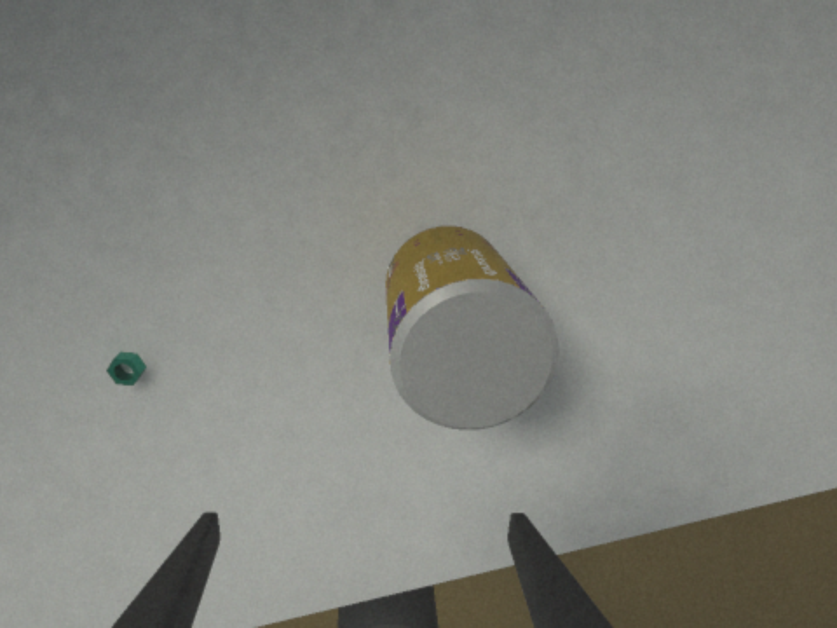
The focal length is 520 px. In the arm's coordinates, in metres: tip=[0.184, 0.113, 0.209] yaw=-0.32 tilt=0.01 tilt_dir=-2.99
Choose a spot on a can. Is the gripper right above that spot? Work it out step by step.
Can: pixel (464, 332)
Spot straight below the gripper: (371, 262)
Error right in the image ≈ 0.040 m
Error up in the image ≈ 0.003 m
Image right, in the arm's axes = (cos(yaw), sin(yaw)) = (cos(-0.32), sin(-0.32)) = (0.949, -0.315)
Image up, in the arm's axes = (-sin(yaw), cos(yaw)) = (0.315, 0.949)
Move = error right * image right + error up * image up = 0.040 * (0.949, -0.315) + 0.003 * (0.315, 0.949) = (0.039, -0.010) m
New position = tip + move = (0.184, 0.113) + (0.039, -0.010) = (0.223, 0.103) m
Distance to move = sqrt(0.039^2 + (-0.010)^2) = 0.040 m
Lined up (within 0.02 m)? 0.040 >= 0.02, so no
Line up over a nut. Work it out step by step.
Nut: pixel (121, 374)
Spot straight below the gripper: (371, 262)
Error right in the image ≈ -0.165 m
Error up in the image ≈ -0.078 m
Image right, in the arm's axes = (cos(yaw), sin(yaw)) = (cos(-0.32), sin(-0.32)) = (0.949, -0.315)
Image up, in the arm's axes = (-sin(yaw), cos(yaw)) = (0.315, 0.949)
Move = error right * image right + error up * image up = -0.165 * (0.949, -0.315) + (-0.078) * (0.315, 0.949) = (-0.181, -0.022) m
New position = tip + move = (0.184, 0.113) + (-0.181, -0.022) = (0.003, 0.091) m
Distance to move = sqrt((-0.181)^2 + (-0.022)^2) = 0.182 m
Lined up already (within 0.02 m)? 0.182 >= 0.02, so no
